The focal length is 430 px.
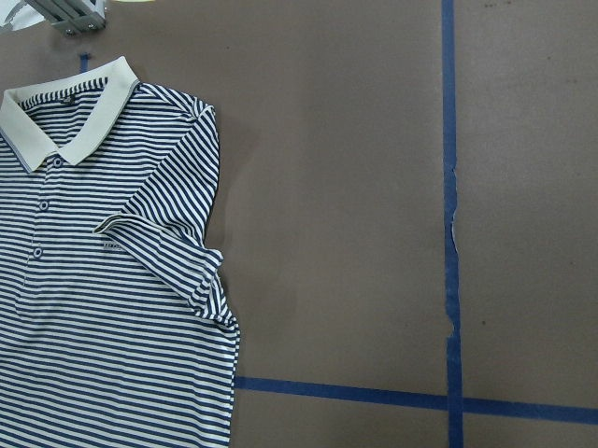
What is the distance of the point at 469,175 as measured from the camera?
0.340 metres

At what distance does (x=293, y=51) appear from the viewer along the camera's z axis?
0.419 metres

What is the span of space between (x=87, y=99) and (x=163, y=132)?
4.32 inches

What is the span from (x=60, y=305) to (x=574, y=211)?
458mm

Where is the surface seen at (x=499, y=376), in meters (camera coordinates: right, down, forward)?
(0.139, 0.108, 0.301)

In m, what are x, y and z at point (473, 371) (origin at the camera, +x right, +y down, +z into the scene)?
(0.123, 0.106, 0.307)

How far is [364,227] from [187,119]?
0.213m

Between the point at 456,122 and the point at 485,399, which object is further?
the point at 456,122

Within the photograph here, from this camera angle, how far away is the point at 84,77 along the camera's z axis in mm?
487

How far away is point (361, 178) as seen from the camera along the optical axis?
1.204 ft

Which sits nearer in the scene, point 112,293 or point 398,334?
point 398,334

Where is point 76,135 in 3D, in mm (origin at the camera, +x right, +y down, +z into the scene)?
(-245, -95, 472)

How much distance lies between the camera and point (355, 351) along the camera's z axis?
334mm

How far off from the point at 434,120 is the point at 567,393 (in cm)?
22.2

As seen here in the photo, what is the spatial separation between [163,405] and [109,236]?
16.6cm

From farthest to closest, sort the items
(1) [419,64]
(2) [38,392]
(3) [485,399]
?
(2) [38,392]
(1) [419,64]
(3) [485,399]

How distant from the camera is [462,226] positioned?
0.333 metres

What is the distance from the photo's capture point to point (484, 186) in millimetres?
335

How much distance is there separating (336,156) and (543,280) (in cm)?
18.7

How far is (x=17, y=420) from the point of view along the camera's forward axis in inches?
15.97

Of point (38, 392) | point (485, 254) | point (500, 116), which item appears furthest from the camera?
point (38, 392)

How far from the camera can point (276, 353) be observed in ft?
1.157

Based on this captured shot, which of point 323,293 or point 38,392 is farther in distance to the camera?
point 38,392
